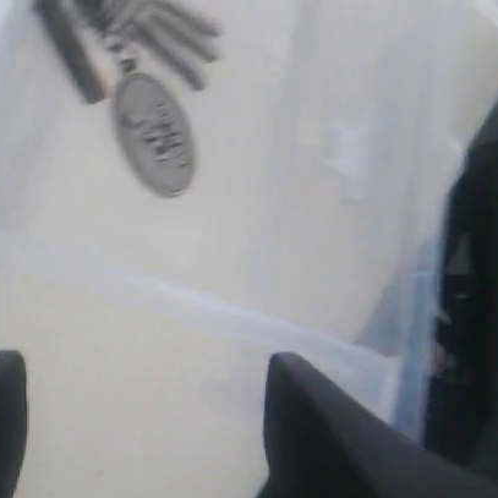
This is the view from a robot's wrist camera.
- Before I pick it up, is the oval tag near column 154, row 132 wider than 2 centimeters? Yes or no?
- Yes.
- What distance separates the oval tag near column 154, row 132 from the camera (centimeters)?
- Its depth is about 35.1 centimeters.
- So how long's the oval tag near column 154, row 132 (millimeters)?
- It's 76 millimeters long.
